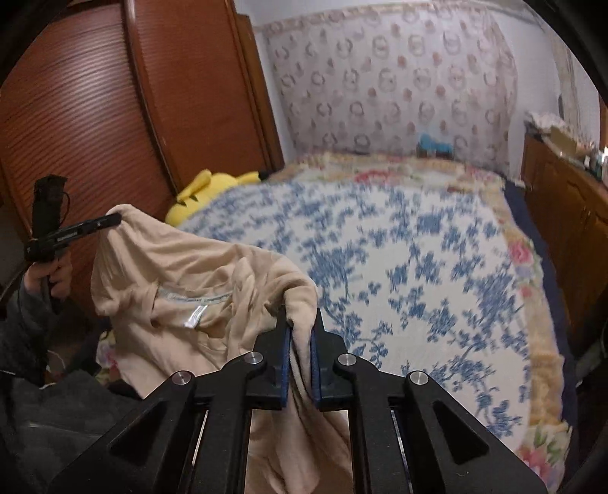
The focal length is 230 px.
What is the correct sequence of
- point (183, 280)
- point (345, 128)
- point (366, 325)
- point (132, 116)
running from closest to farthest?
point (183, 280)
point (366, 325)
point (132, 116)
point (345, 128)

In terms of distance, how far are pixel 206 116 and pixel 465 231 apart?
1.20 metres

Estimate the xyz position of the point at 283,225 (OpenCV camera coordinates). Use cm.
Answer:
(-2.6, -4.8, 42.1)

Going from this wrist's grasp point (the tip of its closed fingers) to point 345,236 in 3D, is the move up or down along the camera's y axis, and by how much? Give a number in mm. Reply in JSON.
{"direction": "up", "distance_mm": 60}

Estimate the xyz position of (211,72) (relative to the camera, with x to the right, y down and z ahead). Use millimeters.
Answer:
(-461, -955, 915)

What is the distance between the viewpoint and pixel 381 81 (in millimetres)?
1517

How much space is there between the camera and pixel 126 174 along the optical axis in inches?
29.40

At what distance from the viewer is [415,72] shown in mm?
1320

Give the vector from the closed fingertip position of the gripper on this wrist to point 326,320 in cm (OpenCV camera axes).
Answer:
(3.1, 4.0, 12.1)

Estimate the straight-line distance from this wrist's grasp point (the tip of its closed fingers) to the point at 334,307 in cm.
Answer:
14.1

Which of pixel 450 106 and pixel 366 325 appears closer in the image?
pixel 366 325

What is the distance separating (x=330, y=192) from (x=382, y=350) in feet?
1.17

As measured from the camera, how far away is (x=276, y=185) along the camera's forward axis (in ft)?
1.91

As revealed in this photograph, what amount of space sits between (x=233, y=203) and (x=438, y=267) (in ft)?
1.53

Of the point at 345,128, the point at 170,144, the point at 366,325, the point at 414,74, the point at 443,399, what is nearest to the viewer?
the point at 443,399

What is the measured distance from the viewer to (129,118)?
2.218ft

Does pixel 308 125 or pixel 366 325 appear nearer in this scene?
pixel 366 325

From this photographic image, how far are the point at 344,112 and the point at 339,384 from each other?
2281mm

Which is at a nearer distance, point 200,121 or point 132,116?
point 132,116

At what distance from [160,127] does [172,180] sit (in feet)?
0.84

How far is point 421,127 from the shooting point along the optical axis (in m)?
1.61

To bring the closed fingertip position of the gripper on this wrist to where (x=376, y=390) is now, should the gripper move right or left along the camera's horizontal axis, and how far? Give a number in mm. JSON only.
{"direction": "right", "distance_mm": 23}

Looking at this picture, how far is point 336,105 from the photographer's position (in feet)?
6.08

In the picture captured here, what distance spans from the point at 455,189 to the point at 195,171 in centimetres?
127.9

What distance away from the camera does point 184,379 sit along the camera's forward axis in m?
0.06

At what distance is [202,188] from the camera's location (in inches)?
37.14

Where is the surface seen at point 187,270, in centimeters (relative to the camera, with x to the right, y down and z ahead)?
(-10.6, 1.8, 20.7)
